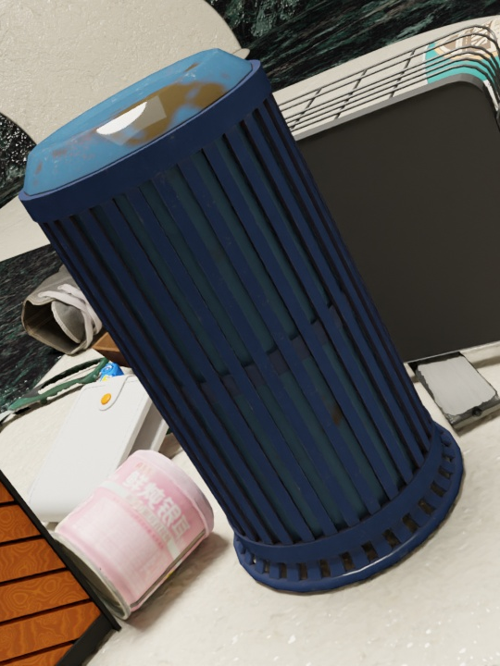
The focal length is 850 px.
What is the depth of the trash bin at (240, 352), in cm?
43.6
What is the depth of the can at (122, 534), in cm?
49.7
